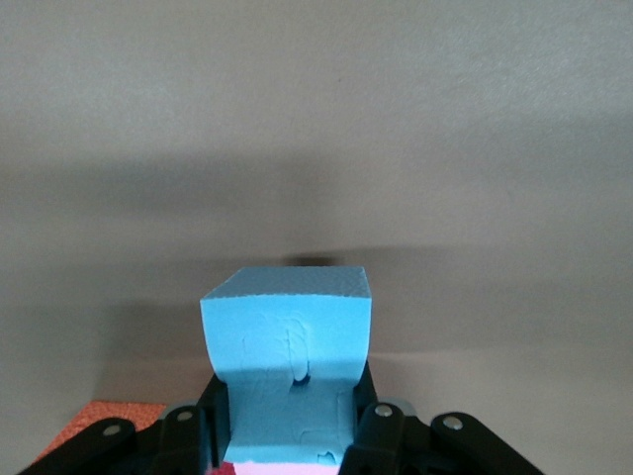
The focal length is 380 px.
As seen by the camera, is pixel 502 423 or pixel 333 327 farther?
pixel 502 423

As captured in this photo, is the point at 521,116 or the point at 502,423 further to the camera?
the point at 502,423

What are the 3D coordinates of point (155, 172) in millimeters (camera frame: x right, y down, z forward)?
(-89, -36, 207)

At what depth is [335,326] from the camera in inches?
5.04

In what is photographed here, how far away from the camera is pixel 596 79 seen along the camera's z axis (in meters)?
0.18

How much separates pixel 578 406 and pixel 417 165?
0.571 feet

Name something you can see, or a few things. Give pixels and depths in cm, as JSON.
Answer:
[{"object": "light blue block", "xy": [288, 336], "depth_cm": 12.9}]

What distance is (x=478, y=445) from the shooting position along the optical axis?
0.10 m

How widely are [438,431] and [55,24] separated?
0.808ft

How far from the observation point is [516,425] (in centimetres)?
23.2

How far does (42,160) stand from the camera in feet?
0.69

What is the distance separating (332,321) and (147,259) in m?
0.14

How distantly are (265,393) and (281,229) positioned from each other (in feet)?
0.32

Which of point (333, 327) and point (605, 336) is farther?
point (605, 336)

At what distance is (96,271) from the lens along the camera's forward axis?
0.742ft

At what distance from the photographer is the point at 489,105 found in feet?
0.60

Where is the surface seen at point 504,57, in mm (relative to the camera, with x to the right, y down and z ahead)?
(87, -85, 178)

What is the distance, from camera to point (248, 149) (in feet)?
0.66
